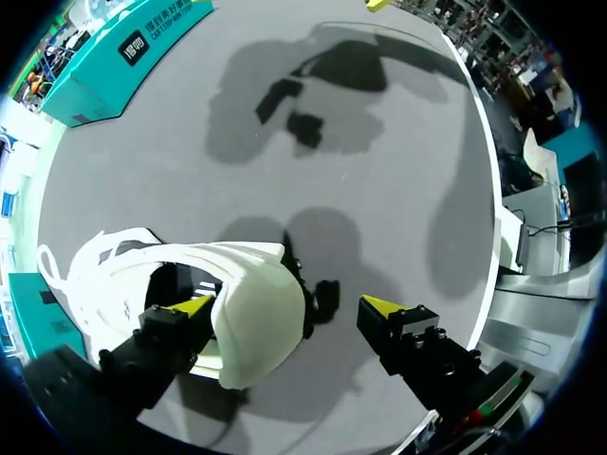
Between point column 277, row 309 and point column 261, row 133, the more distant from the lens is point column 261, row 133.
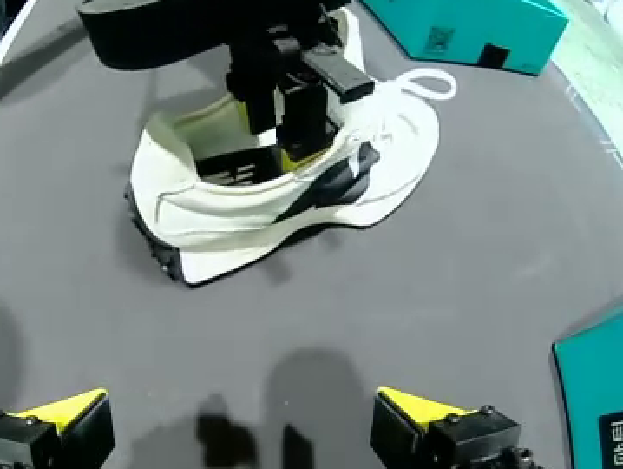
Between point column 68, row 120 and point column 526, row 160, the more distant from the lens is point column 526, row 160.
